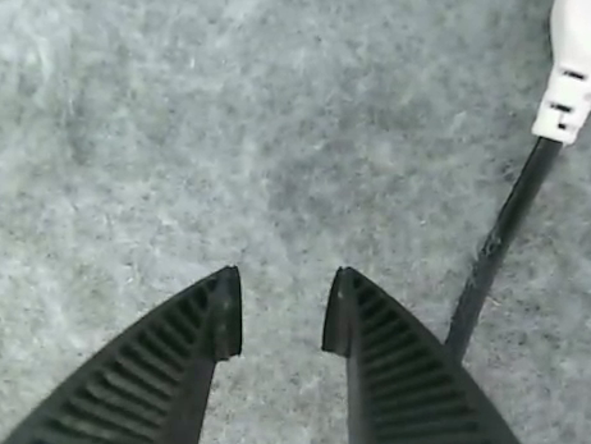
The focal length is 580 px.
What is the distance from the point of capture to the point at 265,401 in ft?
0.526

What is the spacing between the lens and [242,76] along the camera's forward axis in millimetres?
137

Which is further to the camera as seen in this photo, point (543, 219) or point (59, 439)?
point (543, 219)

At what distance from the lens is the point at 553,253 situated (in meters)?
0.151

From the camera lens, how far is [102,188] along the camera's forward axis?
0.143 m

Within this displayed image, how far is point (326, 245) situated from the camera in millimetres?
149

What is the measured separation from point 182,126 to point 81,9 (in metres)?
0.035

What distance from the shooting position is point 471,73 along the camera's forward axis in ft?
0.453

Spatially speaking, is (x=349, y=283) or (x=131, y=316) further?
(x=131, y=316)

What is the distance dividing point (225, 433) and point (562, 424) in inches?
3.60

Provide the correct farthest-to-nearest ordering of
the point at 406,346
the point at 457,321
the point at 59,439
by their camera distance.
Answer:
1. the point at 457,321
2. the point at 406,346
3. the point at 59,439

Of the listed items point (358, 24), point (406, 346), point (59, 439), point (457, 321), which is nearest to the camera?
point (59, 439)

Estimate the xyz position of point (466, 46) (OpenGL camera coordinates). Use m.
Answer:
(0.040, 0.041, -0.136)

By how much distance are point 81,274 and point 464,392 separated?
0.099 m

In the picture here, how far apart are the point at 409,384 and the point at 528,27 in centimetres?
8.9

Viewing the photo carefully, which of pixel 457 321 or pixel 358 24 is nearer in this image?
pixel 358 24

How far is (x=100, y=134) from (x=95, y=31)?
0.025 metres

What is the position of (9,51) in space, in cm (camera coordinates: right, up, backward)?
(-6.8, 4.0, -13.4)

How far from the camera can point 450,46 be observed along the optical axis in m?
0.136

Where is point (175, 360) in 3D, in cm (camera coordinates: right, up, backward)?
(-2.0, -2.3, -9.7)

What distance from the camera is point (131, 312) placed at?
153 mm

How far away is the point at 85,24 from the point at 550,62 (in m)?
0.110

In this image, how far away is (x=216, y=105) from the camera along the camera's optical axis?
138 mm
